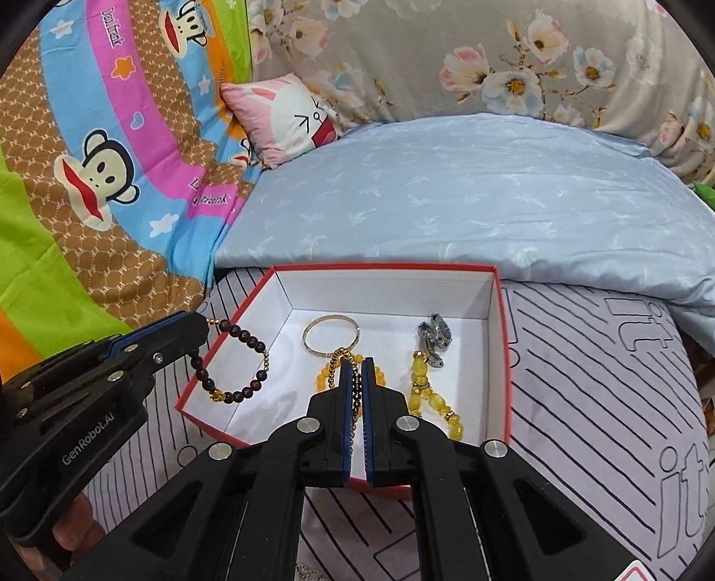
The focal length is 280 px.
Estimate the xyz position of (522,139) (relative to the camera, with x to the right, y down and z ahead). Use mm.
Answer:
(467, -434, 623)

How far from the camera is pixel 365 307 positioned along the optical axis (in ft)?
0.977

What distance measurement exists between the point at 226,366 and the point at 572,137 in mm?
1014

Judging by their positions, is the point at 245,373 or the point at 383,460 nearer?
the point at 383,460

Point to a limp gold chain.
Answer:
(358, 386)

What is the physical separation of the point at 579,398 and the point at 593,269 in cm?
15.4

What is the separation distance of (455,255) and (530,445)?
204mm

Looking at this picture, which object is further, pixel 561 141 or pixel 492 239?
pixel 561 141

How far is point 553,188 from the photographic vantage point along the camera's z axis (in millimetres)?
383

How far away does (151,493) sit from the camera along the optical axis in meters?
0.168

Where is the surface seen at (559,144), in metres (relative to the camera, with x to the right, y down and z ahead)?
(0.574, -0.421, 0.572)

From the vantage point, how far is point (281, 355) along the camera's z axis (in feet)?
0.932

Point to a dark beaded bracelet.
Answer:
(233, 358)

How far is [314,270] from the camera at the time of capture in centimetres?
28.6

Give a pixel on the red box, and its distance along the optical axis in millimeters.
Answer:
[502, 340], 173 millimeters

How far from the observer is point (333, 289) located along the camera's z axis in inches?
11.62

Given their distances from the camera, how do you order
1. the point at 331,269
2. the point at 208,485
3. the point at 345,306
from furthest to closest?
the point at 345,306 → the point at 331,269 → the point at 208,485

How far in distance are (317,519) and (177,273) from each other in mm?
441

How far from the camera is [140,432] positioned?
0.737 feet

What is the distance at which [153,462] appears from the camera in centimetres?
19.7
